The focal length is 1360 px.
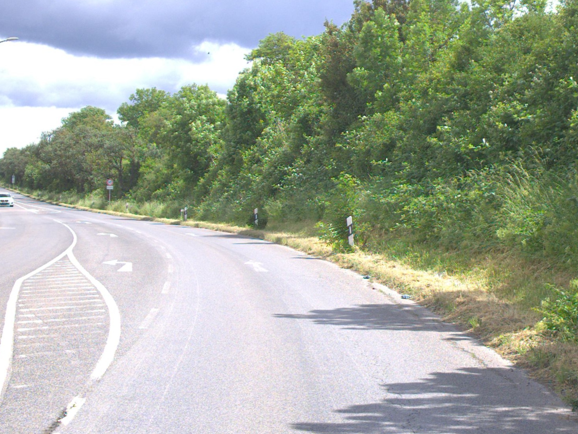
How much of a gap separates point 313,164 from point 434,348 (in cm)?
4553

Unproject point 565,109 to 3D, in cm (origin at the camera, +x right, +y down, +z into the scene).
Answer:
(533, -204, 2605)

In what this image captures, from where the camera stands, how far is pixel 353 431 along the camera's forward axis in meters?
9.17

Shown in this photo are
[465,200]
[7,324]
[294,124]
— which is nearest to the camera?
[7,324]

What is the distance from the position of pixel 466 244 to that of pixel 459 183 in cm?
420

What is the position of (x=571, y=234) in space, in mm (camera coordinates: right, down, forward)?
(3937, 240, 18848)

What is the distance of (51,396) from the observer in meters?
10.4

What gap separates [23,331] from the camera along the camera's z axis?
1552cm

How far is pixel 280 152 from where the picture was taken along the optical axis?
70917mm

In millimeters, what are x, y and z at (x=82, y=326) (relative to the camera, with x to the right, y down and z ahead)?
(-2432, 1279, 16083)

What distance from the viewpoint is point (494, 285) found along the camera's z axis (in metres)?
20.8

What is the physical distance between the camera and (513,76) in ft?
95.8

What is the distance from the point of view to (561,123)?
84.6 feet

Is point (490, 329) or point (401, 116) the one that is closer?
point (490, 329)

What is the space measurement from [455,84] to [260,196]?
88.2 ft

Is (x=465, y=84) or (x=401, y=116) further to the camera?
(x=401, y=116)

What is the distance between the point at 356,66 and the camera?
5157 centimetres

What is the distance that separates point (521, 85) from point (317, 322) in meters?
14.2

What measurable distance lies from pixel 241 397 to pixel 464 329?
639 cm

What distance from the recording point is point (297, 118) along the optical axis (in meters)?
72.0

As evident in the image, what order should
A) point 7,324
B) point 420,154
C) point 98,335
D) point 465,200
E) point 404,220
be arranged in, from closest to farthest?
1. point 98,335
2. point 7,324
3. point 465,200
4. point 404,220
5. point 420,154

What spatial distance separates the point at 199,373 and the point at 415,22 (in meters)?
42.1

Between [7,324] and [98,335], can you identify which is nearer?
[98,335]
